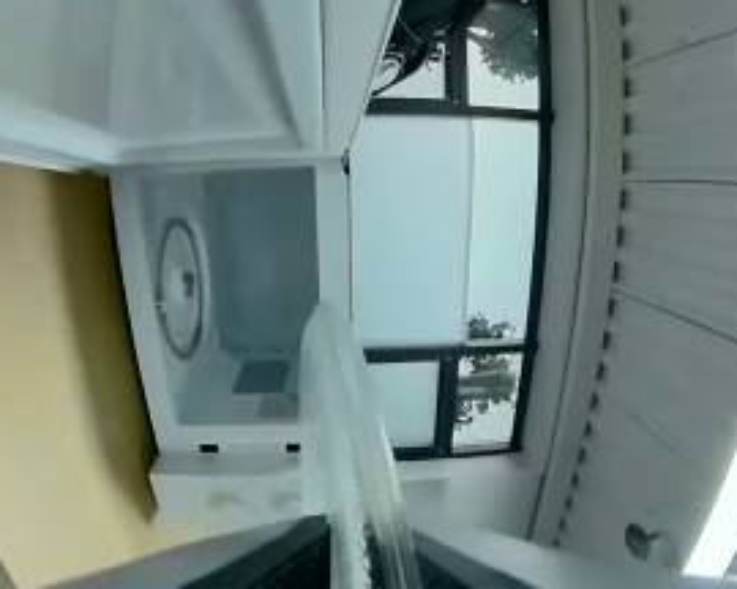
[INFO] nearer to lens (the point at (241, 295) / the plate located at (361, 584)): The plate located at (361, 584)
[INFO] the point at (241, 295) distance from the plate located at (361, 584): 585 millimetres
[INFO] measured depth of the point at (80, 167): 283 millimetres
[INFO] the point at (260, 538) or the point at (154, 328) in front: The point at (260, 538)
